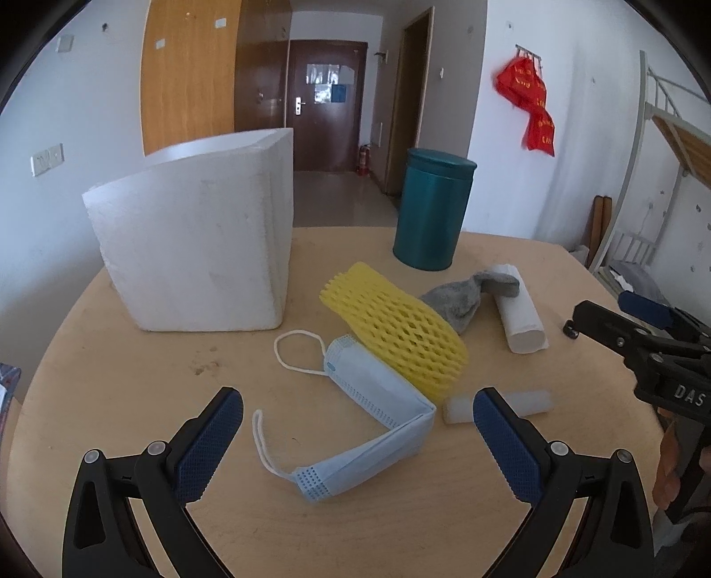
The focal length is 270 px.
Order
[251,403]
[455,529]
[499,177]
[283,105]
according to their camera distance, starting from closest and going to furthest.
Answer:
[455,529], [251,403], [499,177], [283,105]

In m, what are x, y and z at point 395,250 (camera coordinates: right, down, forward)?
(0.052, -0.079, 0.357)

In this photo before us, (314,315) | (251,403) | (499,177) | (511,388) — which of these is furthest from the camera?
(499,177)

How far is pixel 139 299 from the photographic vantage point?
19.6 centimetres

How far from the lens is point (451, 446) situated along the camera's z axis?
17.2cm

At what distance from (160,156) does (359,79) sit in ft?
12.52

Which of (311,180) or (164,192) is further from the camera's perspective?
(311,180)

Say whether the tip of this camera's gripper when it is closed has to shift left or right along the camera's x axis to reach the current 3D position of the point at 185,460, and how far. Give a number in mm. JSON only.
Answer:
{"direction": "left", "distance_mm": 50}

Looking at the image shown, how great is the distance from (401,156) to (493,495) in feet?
9.81

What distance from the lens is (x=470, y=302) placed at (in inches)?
10.06

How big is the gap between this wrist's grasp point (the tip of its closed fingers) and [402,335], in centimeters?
6.2

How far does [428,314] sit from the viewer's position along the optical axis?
199 millimetres

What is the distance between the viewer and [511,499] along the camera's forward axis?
0.14 m

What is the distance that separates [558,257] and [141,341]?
68.3cm

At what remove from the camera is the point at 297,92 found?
2.71 meters

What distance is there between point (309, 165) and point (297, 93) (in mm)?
1103

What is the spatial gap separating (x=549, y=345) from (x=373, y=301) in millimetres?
222

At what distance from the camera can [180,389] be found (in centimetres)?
18.6

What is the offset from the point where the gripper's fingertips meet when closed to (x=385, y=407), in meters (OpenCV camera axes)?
(0.019, 0.029, 0.040)

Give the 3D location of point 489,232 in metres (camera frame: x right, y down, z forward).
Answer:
(0.880, -0.512, 1.610)

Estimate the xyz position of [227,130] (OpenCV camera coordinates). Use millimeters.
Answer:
(-673, -931, 1085)

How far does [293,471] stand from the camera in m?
0.15

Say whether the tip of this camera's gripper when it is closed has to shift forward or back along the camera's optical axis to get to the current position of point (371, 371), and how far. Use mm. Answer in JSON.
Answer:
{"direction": "forward", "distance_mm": 42}

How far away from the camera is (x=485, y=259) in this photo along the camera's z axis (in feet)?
1.26

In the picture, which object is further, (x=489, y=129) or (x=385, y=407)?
(x=489, y=129)

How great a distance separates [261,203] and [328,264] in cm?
17.5

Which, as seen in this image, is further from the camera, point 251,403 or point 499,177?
point 499,177
